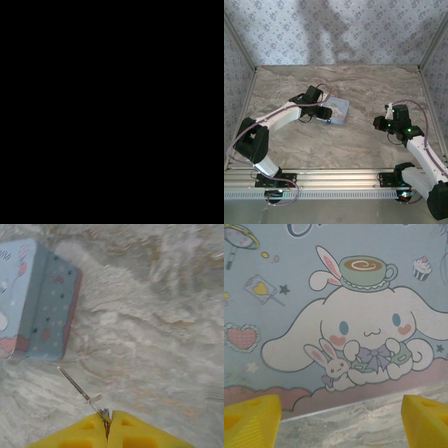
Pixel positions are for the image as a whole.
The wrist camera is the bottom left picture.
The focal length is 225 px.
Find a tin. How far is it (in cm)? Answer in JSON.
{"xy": [6, 294], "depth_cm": 24.1}
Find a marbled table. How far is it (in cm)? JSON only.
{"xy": [178, 317], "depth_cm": 21.0}
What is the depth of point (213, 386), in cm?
18.5
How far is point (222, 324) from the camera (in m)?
0.188
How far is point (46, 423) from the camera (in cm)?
28.8
